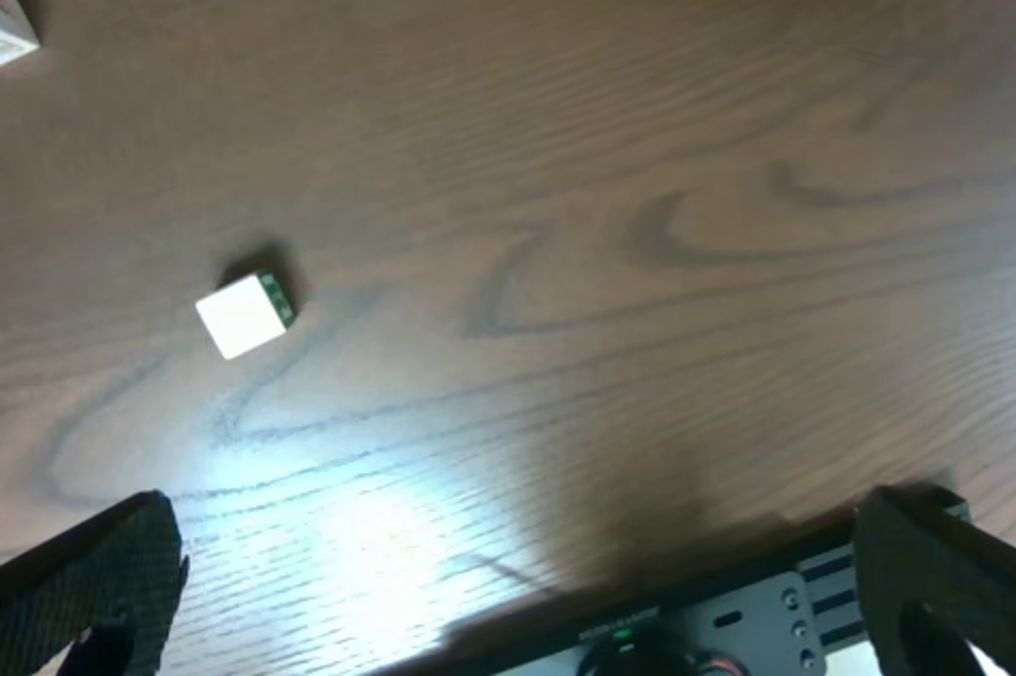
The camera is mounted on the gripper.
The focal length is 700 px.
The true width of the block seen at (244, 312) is 36 mm.
